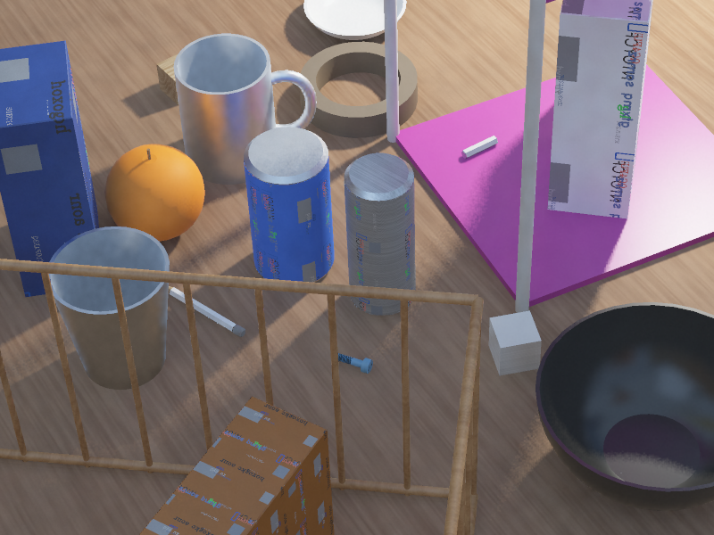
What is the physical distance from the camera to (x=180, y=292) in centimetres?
143.2

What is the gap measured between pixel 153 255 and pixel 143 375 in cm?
9.4

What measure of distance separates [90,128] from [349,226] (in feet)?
1.107

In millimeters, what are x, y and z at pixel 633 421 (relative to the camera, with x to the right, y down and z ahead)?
(207, 115, 1328)

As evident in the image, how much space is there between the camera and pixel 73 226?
4.583 ft

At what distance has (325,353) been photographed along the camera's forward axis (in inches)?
54.75

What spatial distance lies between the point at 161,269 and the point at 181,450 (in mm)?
138

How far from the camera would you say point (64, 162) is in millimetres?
1349

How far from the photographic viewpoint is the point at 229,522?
3.599 ft

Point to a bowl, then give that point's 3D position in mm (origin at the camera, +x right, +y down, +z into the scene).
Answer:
(350,17), at (-6, -237, 1683)

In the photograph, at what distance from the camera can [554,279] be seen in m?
1.430

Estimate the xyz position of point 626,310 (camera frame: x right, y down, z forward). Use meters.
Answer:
(0.200, 0.032, 1.321)

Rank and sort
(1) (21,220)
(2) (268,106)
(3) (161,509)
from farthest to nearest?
(2) (268,106) → (1) (21,220) → (3) (161,509)

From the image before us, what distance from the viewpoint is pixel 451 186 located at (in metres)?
1.510

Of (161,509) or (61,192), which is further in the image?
(61,192)

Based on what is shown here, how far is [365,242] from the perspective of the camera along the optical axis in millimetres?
1356

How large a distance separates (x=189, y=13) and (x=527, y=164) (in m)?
0.522
